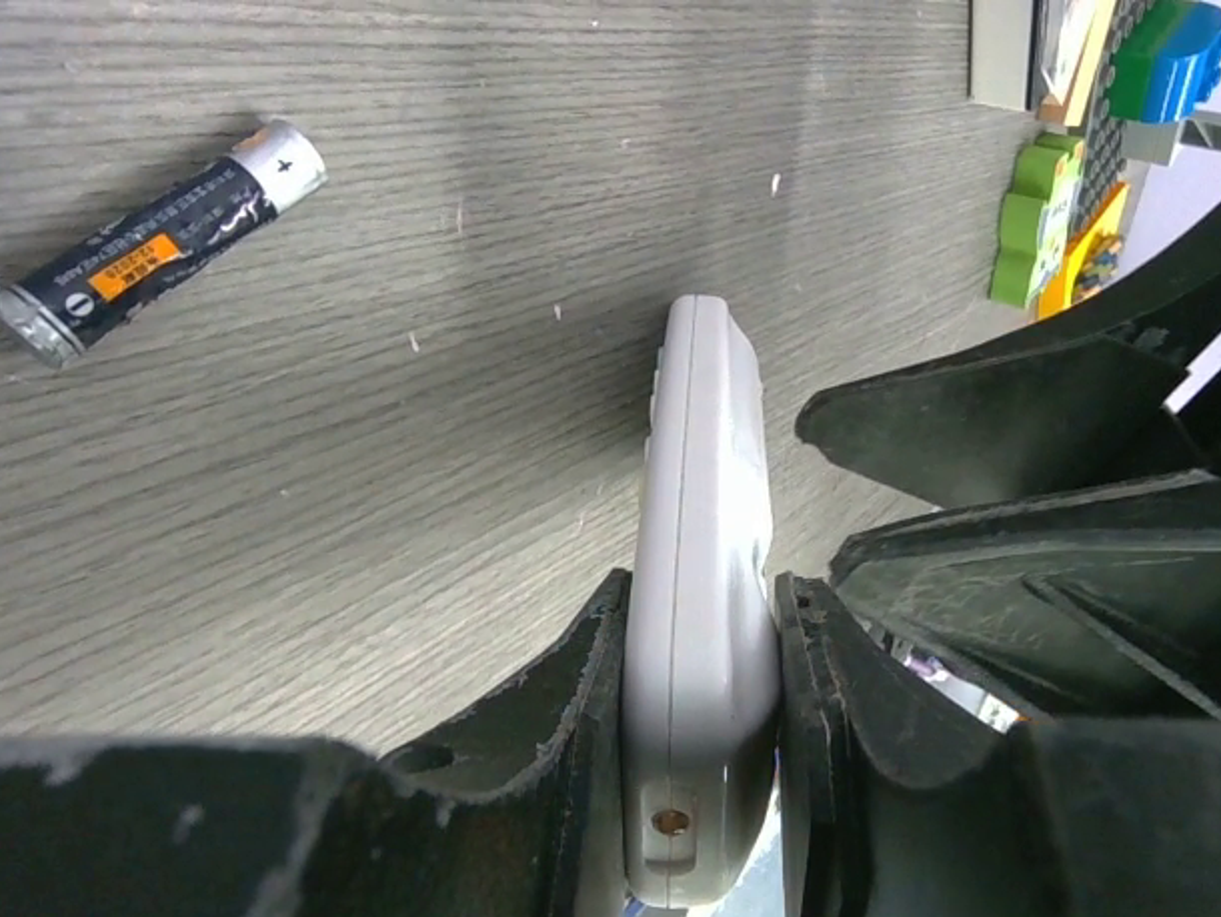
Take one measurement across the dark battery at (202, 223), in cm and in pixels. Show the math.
Physical span ≈ 4.1 cm
Endpoints: (12, 332), (320, 156)
Span in the image = √((320 - 12)² + (332 - 156)²) = 355 px
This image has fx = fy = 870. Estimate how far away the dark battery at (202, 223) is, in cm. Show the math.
Distance from the camera = focal length × physical span / span in the image = 870 × 4.1 / 355 = 10.0 cm
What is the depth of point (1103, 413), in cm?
20.9
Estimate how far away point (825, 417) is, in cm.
20.4
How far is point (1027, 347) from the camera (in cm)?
20.0
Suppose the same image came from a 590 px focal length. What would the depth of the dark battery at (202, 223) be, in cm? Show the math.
Distance from the camera = focal length × physical span / span in the image = 590 × 4.1 / 355 = 6.8 cm
